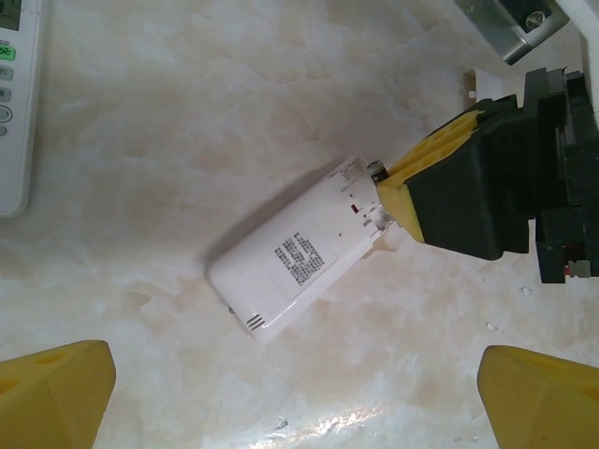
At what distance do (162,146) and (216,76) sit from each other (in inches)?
2.25

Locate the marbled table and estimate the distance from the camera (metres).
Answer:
(187, 94), 0.217 metres

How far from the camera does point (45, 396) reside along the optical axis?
2.74 inches

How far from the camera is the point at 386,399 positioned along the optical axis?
0.240 metres

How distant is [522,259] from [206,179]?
0.267 meters

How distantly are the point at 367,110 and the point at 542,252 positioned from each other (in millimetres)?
158

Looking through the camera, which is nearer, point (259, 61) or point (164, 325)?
point (164, 325)

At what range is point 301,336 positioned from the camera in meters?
0.224

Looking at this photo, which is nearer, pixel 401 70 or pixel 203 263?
pixel 203 263

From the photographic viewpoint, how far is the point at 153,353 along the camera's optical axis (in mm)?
192

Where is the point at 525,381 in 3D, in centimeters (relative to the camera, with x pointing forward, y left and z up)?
(7.7, -4.9, -3.2)

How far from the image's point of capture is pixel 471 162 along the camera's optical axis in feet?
0.504

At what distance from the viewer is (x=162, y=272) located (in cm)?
19.9

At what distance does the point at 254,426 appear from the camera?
0.206m

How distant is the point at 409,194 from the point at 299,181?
3.18 inches

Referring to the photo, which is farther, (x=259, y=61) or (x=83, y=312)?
(x=259, y=61)

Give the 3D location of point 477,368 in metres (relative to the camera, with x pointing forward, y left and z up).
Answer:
(0.273, -0.138, -0.105)

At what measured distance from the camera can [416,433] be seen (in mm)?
246
